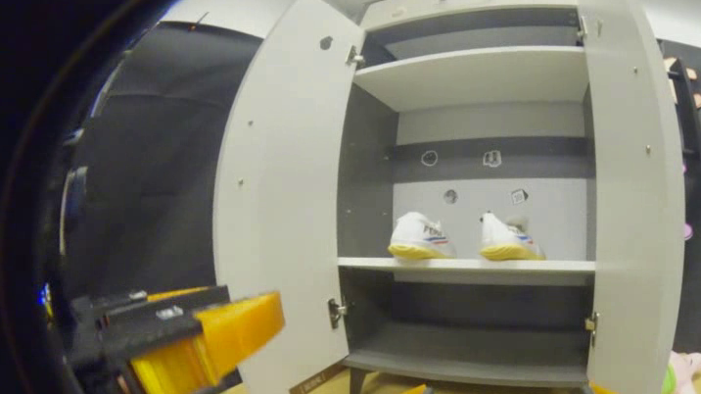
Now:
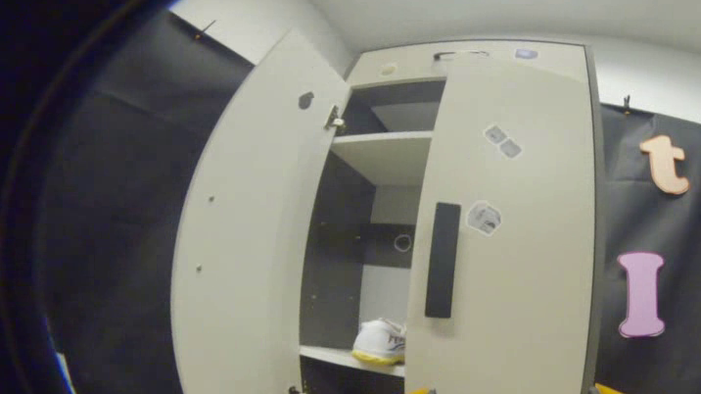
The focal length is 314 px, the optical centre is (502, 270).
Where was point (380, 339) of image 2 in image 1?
[416, 229]
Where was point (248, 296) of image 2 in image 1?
[287, 208]
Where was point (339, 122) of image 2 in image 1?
[358, 57]
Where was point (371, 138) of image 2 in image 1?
[393, 65]
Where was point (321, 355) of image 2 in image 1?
[359, 262]
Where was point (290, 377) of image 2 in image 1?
[329, 290]
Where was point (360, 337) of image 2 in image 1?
[397, 230]
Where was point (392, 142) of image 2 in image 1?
[413, 66]
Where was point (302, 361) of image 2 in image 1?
[340, 271]
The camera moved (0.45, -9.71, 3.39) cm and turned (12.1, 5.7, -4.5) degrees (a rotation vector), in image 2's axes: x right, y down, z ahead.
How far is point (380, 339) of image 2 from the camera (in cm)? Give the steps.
Same point in image 1: (416, 229)
Lens distortion: too large to triangulate
Depth by eye ~ 42.9 cm
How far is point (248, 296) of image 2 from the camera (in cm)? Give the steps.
Same point in image 1: (287, 208)
Lens distortion: too large to triangulate
Depth by eye ~ 34.1 cm
